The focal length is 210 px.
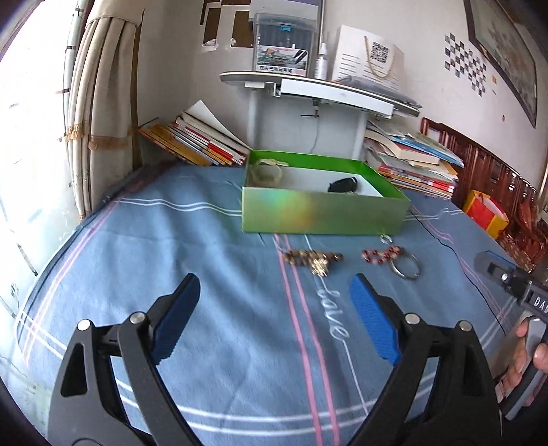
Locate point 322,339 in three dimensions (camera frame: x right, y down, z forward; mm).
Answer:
(47, 117, 176)

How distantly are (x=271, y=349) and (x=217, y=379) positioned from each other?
0.057 metres

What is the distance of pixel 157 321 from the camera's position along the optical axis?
64 millimetres

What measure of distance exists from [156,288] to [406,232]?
1.378ft

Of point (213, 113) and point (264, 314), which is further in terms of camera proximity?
point (213, 113)

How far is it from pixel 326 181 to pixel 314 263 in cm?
26.0

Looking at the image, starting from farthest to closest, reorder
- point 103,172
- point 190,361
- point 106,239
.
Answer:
point 103,172 > point 106,239 > point 190,361

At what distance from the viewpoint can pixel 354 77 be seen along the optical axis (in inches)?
14.57

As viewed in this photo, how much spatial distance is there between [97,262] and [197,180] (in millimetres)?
283

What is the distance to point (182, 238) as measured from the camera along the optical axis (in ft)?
0.922

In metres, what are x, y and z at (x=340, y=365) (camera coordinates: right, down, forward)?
(0.061, 0.135, 0.150)

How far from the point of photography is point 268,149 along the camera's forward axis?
67.1 centimetres

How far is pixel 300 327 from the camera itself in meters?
0.187

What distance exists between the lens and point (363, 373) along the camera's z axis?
142 mm

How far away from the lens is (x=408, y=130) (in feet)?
1.767

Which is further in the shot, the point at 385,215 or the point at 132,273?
the point at 385,215

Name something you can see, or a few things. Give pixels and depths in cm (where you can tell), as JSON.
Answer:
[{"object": "gold charm", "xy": [315, 261], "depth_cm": 25.6}, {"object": "blue striped bedsheet", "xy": [206, 309], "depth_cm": 19.4}, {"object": "small white desk", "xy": [319, 93], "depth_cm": 33.7}, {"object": "wooden headboard", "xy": [486, 172]}, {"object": "green box", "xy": [325, 214], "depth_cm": 30.1}, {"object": "curtain", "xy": [103, 103]}]

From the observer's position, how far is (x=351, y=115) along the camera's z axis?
2.005 feet
